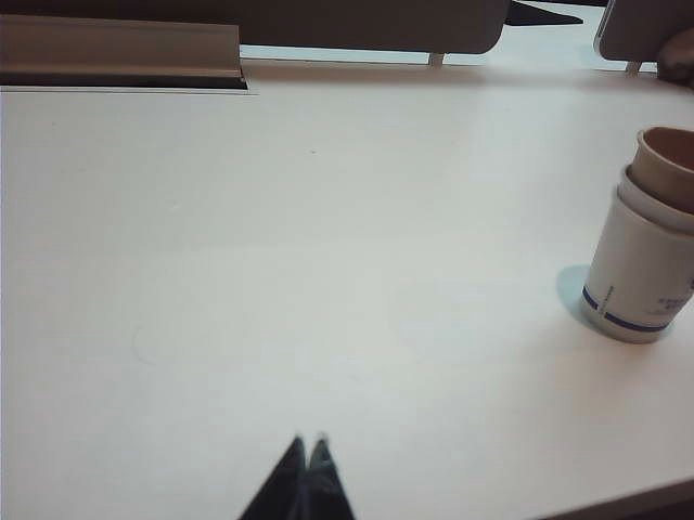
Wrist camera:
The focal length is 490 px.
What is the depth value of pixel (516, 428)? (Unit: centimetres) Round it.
Estimated at 25 centimetres.

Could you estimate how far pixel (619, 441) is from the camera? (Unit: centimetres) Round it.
25 centimetres or so.

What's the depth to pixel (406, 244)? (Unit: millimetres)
Maybe 380 millimetres.

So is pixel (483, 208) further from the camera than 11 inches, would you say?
Yes.

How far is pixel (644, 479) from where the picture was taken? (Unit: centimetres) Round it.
Roughly 24 centimetres.

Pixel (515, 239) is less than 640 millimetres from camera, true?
Yes.

